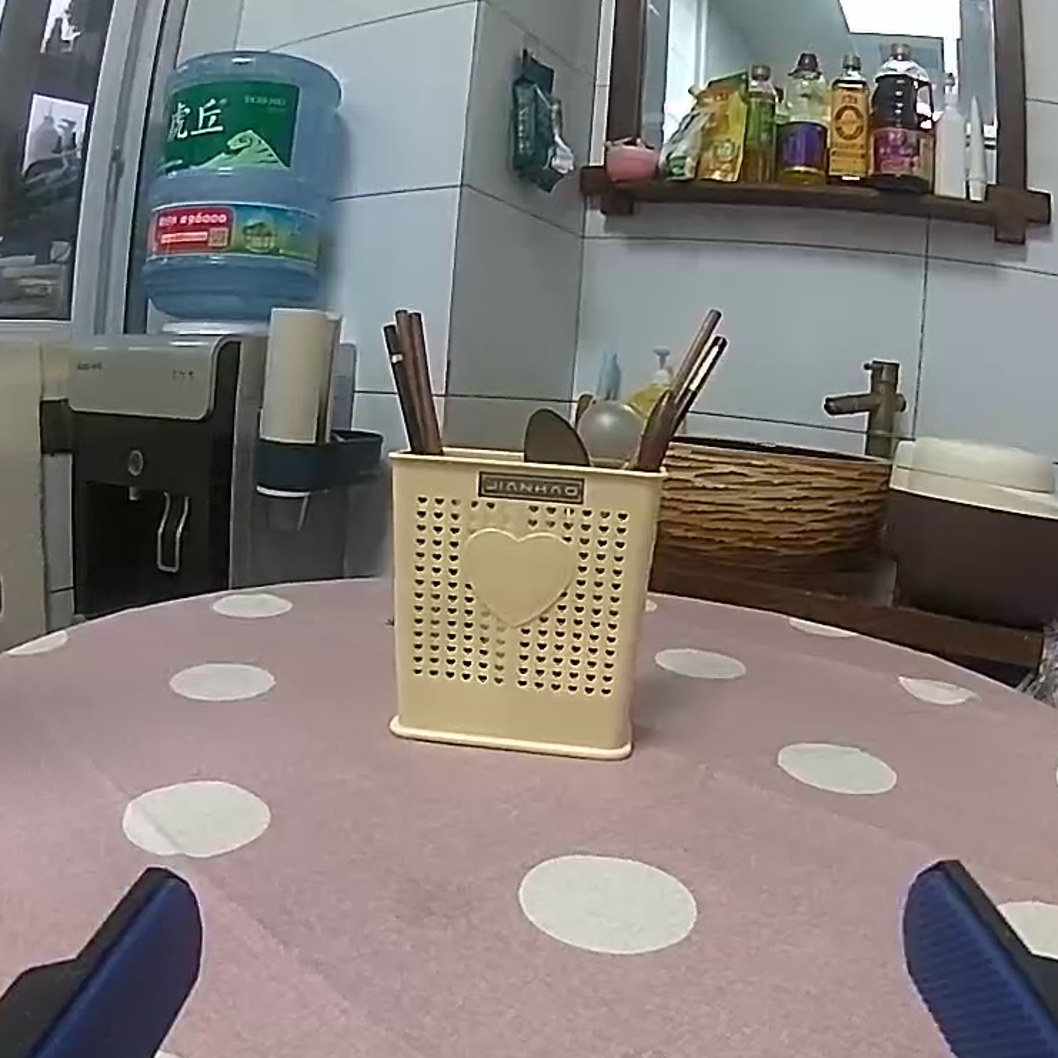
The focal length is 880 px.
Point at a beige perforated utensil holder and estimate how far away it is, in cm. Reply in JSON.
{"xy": [519, 566], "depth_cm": 45.3}
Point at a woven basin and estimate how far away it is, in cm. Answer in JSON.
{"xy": [740, 500], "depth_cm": 101.0}
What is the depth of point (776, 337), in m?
1.36
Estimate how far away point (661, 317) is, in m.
1.44
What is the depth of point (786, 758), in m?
0.49
